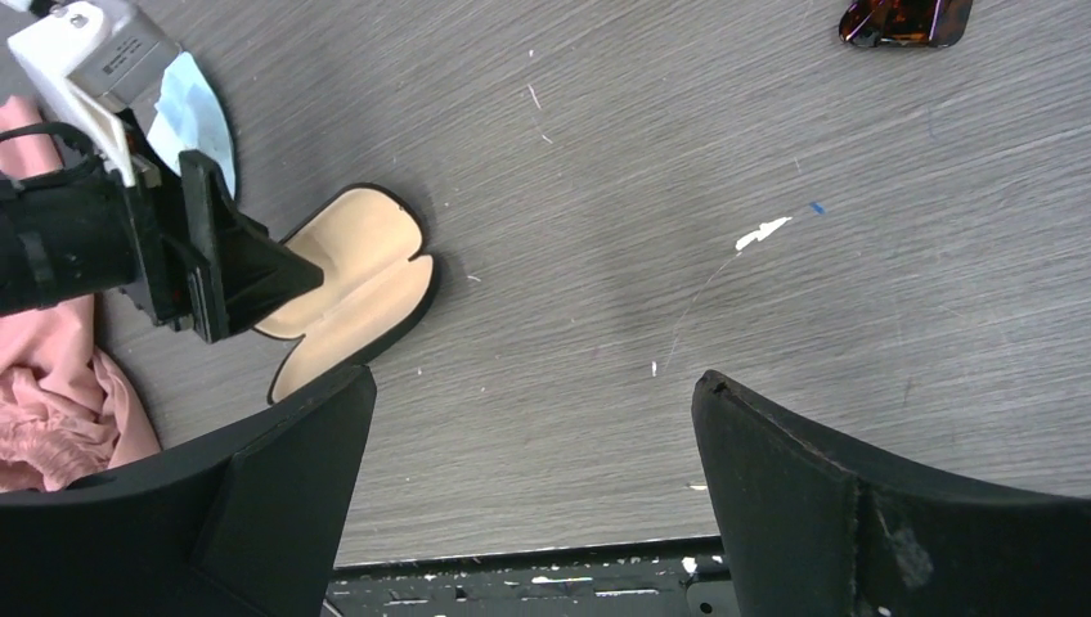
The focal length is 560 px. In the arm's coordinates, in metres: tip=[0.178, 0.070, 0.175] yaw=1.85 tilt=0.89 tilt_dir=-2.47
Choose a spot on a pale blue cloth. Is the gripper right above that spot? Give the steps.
Pale blue cloth: pixel (191, 121)
Where the gripper would land: (665, 328)
Error right in the image ~ -0.361 m
Error up in the image ~ 0.147 m
Image right, in the arm's axes = (cos(yaw), sin(yaw)) = (cos(1.85), sin(1.85)) = (-0.276, 0.961)
Image up, in the arm's axes = (-sin(yaw), cos(yaw)) = (-0.961, -0.276)
Move = error right * image right + error up * image up = -0.361 * (-0.276, 0.961) + 0.147 * (-0.961, -0.276) = (-0.042, -0.387) m
New position = tip + move = (0.178, 0.070) + (-0.042, -0.387) = (0.136, -0.317) m
Length of the move = sqrt((-0.042)**2 + (-0.387)**2) = 0.389 m
Lined up (within 0.02 m)? 0.389 >= 0.02, so no
